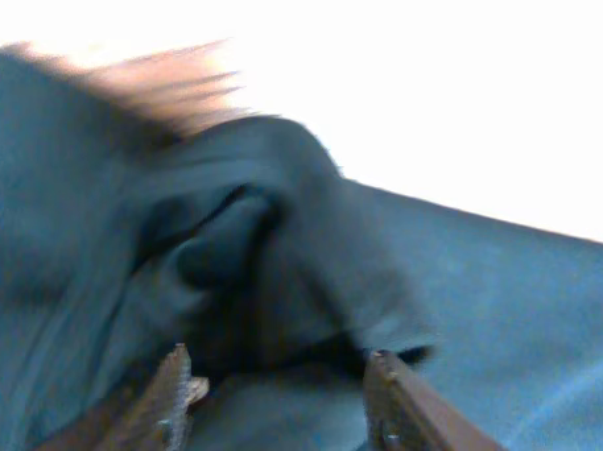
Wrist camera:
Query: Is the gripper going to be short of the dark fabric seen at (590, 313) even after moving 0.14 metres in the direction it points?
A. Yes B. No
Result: B
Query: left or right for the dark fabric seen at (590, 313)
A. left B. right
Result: B
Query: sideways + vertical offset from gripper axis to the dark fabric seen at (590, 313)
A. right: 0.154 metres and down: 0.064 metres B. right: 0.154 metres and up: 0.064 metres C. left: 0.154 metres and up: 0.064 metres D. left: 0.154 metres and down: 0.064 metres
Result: A
